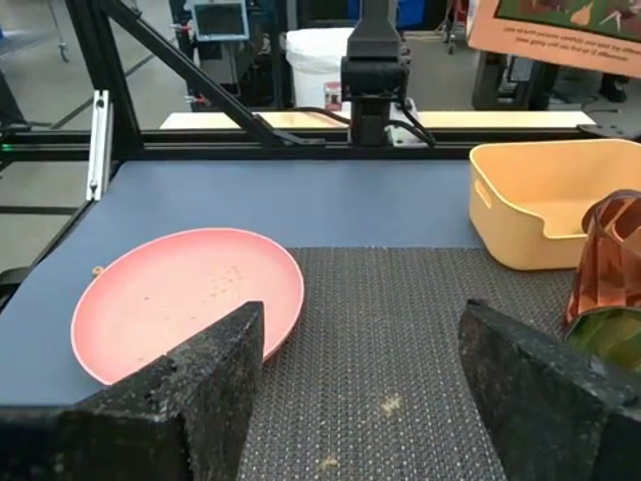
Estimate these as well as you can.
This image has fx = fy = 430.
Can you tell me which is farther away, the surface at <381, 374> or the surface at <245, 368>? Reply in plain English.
Between the surface at <381, 374> and the surface at <245, 368>, the greater distance from the camera belongs to the surface at <381, 374>.
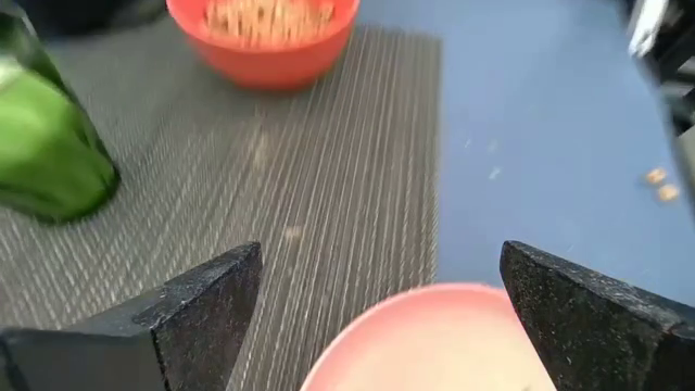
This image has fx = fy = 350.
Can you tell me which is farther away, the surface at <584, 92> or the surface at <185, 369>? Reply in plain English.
Between the surface at <584, 92> and the surface at <185, 369>, the greater distance from the camera belongs to the surface at <584, 92>.
